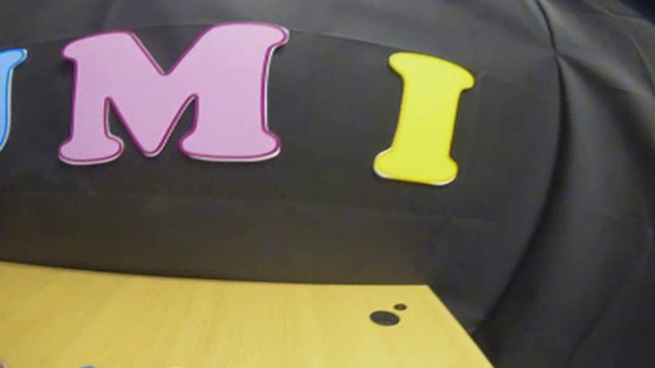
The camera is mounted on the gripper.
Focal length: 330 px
Measured from the camera, pixel <334, 324> is 47.5 centimeters away.
From the viewpoint of this photo, pixel <479, 358> is 41.7 centimeters away.
The Euclidean distance from pixel <434, 289> to pixel <87, 172> measures 75.5 centimeters.
Measured from the camera, pixel <51, 210> is 44.1 centimeters away.
Pixel <87, 172> sits 43.9 centimeters from the camera.
Along the viewing axis, pixel <464, 134> lies beyond pixel <283, 77> by 9.3 centimeters.
By my estimate, pixel <434, 289> is 67.0 centimeters from the camera.
Pixel <479, 358> and pixel <51, 210> sit about 84.0 centimeters from each other.
